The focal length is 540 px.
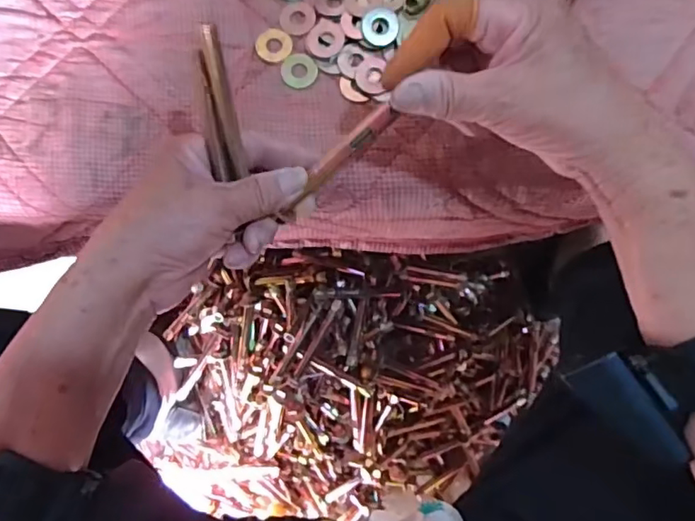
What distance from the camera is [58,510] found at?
265mm

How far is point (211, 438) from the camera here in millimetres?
737

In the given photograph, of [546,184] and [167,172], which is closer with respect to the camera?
[167,172]

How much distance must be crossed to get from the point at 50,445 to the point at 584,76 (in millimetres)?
309

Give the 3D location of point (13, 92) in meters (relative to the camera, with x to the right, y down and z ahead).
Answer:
(-0.224, -0.113, 0.341)

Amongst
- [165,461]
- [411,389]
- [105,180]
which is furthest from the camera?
[165,461]

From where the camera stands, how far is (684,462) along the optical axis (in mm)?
312

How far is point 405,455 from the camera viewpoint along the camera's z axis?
69.6 centimetres

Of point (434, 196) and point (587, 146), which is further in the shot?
point (434, 196)

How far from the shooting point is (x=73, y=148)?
13.29 inches

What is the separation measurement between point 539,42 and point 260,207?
157 mm

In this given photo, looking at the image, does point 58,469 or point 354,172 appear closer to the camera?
point 58,469

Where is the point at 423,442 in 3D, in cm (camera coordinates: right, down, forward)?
(9.3, 23.2, 71.1)

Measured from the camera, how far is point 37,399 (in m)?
0.250

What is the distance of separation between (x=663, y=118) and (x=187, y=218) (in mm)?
296

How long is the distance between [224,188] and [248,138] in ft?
0.108

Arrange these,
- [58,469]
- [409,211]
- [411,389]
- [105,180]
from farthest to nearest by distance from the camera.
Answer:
[411,389], [409,211], [105,180], [58,469]

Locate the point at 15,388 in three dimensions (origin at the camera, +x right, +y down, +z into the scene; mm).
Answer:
(-160, 62, 248)

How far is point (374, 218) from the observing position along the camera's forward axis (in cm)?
38.1

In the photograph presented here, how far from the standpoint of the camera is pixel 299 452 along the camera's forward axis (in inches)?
27.32

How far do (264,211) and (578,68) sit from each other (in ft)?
0.546

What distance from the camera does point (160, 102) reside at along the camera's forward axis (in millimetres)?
350

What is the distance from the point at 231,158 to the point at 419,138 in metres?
0.127
